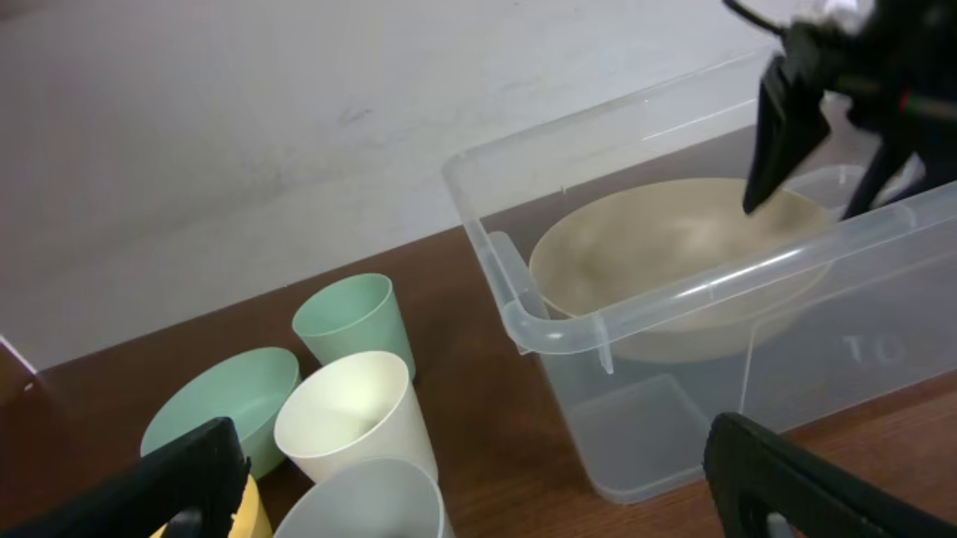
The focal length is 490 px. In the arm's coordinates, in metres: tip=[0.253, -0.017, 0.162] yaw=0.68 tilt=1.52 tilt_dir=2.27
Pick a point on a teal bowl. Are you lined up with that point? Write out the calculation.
Teal bowl: pixel (241, 390)
Going straight down, the gripper lands: below the image
Gap right in the image ≈ -0.259 m
Gap up in the image ≈ 0.243 m
Image right, in the arm's axes = (cos(yaw), sin(yaw)) = (cos(0.68), sin(0.68)) = (0.778, 0.629)
Image up, in the arm's axes = (-sin(yaw), cos(yaw)) = (-0.629, 0.778)
Move = gap right × image right + gap up × image up = -0.259 × (0.778, 0.629) + 0.243 × (-0.629, 0.778) = (-0.354, 0.026) m
Goal = tip + move = (0.253, -0.017) + (-0.354, 0.026) = (-0.101, 0.009) m
Distance to move = √((-0.354)² + 0.026²) = 0.355 m
Lined up (within 0.02 m)? 0.355 ≥ 0.02, so no
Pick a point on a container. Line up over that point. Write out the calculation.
Container: pixel (853, 341)
Going straight down, the gripper lands: below the image
Gap right in the image ≈ 0.154 m
Gap up in the image ≈ 0.122 m
Image right, in the arm's axes = (cos(yaw), sin(yaw)) = (cos(0.68), sin(0.68)) = (0.778, 0.629)
Image up, in the arm's axes = (-sin(yaw), cos(yaw)) = (-0.629, 0.778)
Move = gap right × image right + gap up × image up = 0.154 × (0.778, 0.629) + 0.122 × (-0.629, 0.778) = (0.043, 0.192) m
Goal = tip + move = (0.253, -0.017) + (0.043, 0.192) = (0.296, 0.175) m
Distance to move = √(0.043² + 0.192²) = 0.197 m
Lined up before the move (within 0.02 m)? 0.197 ≥ 0.02, so no
